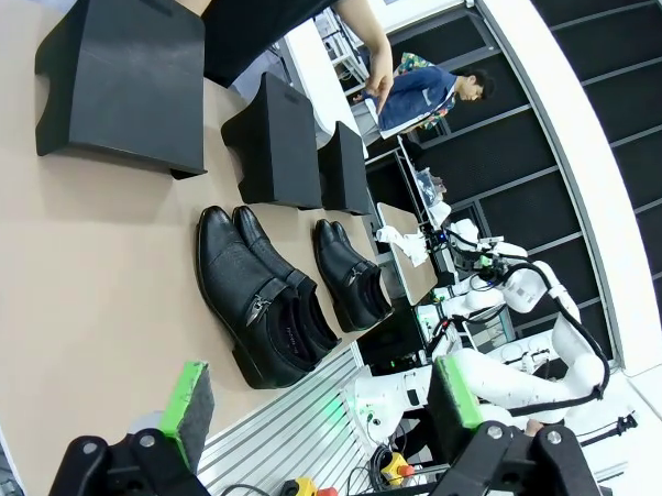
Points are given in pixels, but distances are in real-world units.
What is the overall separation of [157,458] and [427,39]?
602.8 cm

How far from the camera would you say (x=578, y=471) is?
0.078 metres

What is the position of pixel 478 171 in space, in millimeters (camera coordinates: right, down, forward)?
(1946, -1018, 4949)

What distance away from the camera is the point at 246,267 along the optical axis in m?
0.534

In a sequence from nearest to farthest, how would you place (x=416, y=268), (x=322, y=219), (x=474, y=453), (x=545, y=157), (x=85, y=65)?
1. (x=474, y=453)
2. (x=85, y=65)
3. (x=322, y=219)
4. (x=416, y=268)
5. (x=545, y=157)

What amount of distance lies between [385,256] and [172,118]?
6.155 ft

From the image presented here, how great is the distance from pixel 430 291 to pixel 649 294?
11.065 feet

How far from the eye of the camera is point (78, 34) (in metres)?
0.317

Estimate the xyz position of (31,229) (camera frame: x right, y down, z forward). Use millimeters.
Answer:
(-287, -20, 306)

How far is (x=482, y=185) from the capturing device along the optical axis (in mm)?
4941

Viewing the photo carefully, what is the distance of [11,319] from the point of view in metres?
0.262

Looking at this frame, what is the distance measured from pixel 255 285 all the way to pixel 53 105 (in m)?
0.336

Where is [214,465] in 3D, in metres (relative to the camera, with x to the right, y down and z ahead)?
(-0.191, 0.360, 0.573)

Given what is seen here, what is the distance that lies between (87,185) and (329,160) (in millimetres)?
736

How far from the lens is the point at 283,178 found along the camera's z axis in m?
0.700

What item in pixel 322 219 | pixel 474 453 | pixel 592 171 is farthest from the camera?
pixel 592 171

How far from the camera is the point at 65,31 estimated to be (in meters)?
0.326

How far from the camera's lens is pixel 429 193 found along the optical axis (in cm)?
482.1

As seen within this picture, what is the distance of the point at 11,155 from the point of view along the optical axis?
298 mm

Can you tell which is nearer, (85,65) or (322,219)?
(85,65)

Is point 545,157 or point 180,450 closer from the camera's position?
point 180,450

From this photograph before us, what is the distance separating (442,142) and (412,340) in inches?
145.74

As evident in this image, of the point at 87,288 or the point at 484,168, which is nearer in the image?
the point at 87,288
